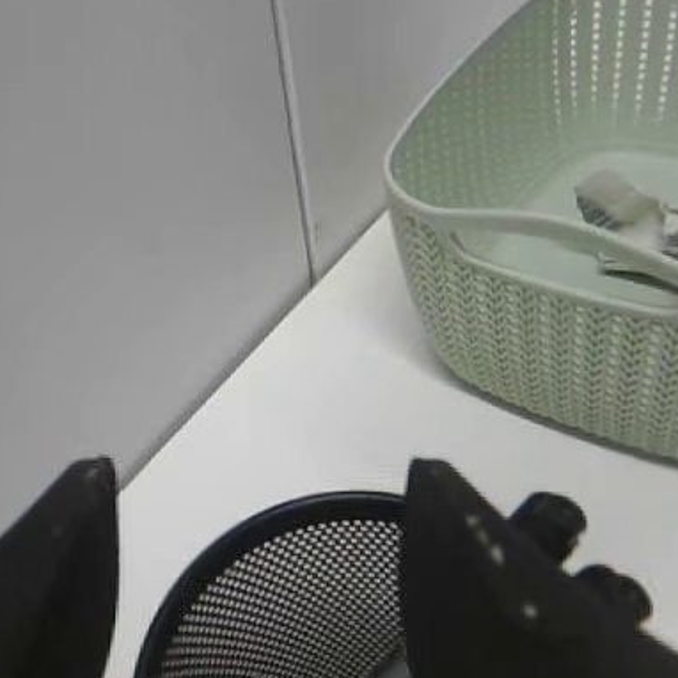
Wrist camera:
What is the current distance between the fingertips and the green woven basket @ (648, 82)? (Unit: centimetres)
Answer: Looks like 38.8 cm.
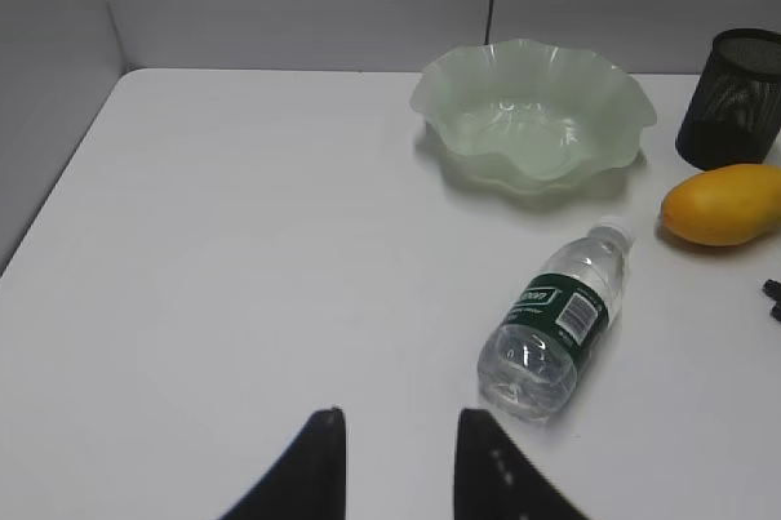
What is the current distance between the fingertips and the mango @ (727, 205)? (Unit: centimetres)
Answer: Looks like 44.6 cm.
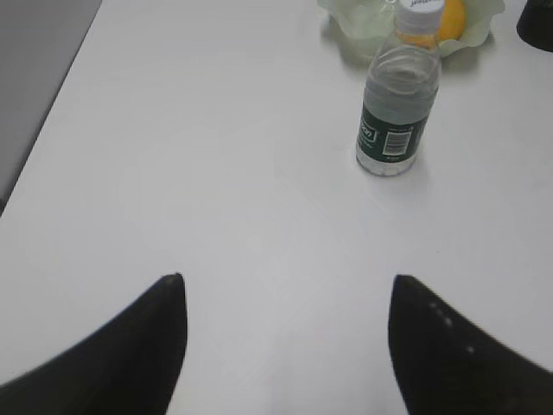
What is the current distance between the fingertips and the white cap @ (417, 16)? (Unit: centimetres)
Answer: Looks like 25.6 cm.
